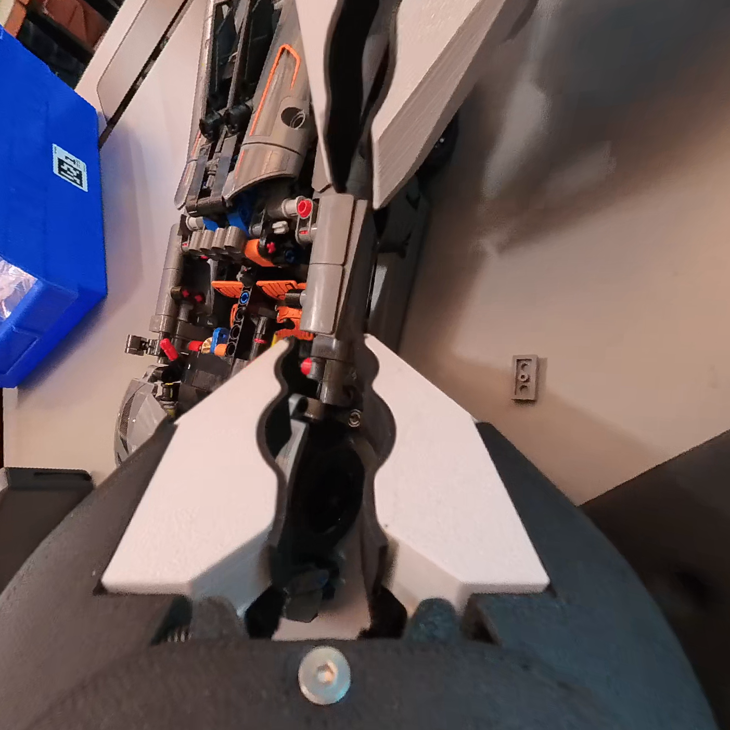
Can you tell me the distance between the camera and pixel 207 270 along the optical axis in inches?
8.16

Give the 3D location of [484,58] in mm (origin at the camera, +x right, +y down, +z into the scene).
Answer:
(27, -73, 107)

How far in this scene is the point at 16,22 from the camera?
1.19 metres

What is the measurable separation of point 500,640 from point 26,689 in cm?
6.0

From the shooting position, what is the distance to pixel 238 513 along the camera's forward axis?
0.07m

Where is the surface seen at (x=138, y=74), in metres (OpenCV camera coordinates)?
(-0.231, -0.290, 0.416)

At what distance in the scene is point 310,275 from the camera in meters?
0.15

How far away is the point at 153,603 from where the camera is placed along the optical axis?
0.184 ft

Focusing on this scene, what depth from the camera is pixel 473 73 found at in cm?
10.9

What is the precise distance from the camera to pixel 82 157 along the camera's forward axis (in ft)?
1.30

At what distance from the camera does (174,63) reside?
37.3cm

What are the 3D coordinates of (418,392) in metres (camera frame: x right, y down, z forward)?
(0.012, 0.007, 0.105)

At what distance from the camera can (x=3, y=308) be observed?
38.8 cm

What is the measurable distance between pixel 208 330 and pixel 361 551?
133 mm
